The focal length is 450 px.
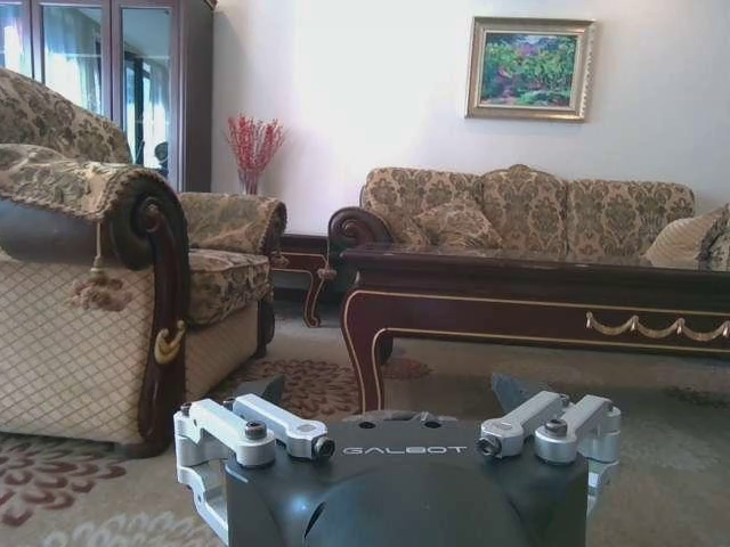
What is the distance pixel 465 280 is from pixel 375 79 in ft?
7.95

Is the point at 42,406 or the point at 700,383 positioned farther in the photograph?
the point at 700,383

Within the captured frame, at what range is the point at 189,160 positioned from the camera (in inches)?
115.02

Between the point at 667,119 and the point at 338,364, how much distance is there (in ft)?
9.20

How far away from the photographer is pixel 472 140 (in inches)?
121.88

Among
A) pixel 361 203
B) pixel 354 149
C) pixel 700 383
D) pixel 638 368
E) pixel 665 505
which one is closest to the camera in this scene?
pixel 665 505

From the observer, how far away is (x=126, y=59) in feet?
9.33

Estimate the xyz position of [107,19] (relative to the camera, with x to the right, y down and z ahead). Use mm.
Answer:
(-1615, -1630, 2782)

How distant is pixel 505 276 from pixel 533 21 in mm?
2643

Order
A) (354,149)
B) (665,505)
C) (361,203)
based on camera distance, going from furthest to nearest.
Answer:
1. (354,149)
2. (361,203)
3. (665,505)

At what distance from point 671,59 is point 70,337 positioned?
12.025 ft

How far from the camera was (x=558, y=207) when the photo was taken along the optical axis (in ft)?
9.24

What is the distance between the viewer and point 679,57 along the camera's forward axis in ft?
9.61

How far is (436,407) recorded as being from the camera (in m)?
1.47

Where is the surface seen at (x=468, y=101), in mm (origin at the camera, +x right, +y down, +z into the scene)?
(698, -1223, 3064)

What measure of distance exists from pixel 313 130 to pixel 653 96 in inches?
90.80

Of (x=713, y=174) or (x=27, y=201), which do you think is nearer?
(x=27, y=201)

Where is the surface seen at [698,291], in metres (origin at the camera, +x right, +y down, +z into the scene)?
(0.807, 0.026, 1.080)

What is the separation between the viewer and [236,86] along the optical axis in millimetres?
3174

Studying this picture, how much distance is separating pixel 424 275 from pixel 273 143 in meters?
2.36

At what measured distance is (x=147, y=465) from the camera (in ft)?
3.37

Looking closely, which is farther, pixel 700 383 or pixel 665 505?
pixel 700 383

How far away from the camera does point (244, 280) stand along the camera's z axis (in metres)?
1.40
